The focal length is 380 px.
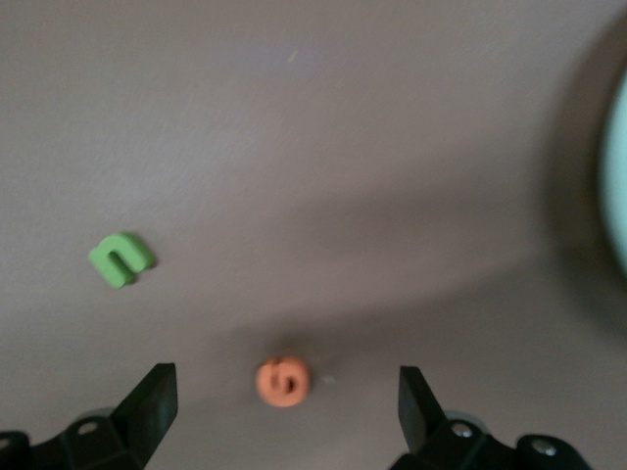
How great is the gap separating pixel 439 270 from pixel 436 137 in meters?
0.066

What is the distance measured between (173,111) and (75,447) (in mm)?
147

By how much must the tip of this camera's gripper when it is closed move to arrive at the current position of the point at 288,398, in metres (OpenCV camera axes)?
(-0.004, 0.025, 0.035)

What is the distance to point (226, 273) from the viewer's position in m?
0.197

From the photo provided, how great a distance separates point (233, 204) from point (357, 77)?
3.39 inches

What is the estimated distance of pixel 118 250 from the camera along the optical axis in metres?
0.190

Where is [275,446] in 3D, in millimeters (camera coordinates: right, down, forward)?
(-23, 118, 211)

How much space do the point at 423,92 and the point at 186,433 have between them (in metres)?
0.221

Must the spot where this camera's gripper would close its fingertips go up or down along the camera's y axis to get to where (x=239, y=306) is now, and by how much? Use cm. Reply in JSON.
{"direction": "up", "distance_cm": 2.3}

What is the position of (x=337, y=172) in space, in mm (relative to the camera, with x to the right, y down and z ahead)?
(11, -31, 187)

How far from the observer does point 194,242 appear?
0.642ft

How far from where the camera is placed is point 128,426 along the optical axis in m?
0.113

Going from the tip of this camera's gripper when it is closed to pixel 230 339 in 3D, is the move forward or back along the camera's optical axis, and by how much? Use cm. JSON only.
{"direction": "forward", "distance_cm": 3.9}

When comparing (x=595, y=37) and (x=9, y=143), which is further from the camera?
(x=9, y=143)

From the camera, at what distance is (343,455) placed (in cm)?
21.0

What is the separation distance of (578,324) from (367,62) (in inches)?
6.65

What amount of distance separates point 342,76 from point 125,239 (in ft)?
0.437

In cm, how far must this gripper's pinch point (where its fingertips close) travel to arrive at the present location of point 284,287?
4.7

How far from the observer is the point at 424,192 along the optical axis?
0.187m

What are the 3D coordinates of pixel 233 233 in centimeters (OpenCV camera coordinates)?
(-4.2, -0.2, 19.4)

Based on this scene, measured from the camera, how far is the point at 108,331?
8.08 inches

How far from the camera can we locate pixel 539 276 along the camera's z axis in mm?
189

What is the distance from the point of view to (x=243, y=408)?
20.9cm

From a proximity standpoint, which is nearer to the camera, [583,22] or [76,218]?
[583,22]

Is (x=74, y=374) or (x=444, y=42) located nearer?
(x=444, y=42)
